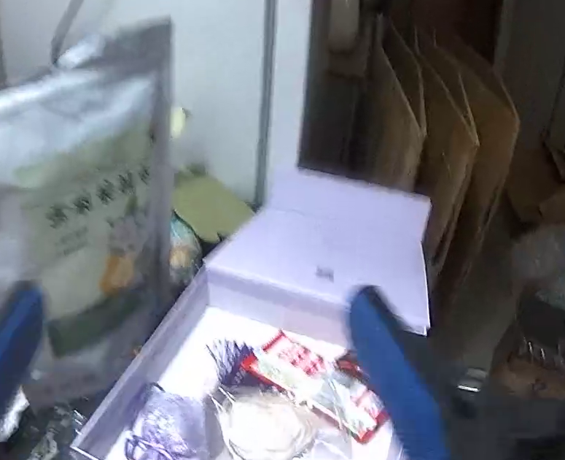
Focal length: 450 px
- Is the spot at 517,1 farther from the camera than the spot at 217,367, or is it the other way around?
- The spot at 517,1
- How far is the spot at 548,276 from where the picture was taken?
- 1407 millimetres
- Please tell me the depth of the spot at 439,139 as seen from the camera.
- 704 millimetres
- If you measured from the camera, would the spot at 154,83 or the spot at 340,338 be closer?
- The spot at 154,83
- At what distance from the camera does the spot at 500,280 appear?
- 1659 millimetres
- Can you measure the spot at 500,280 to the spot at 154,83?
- 1707 millimetres
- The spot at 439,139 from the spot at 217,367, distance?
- 516 millimetres
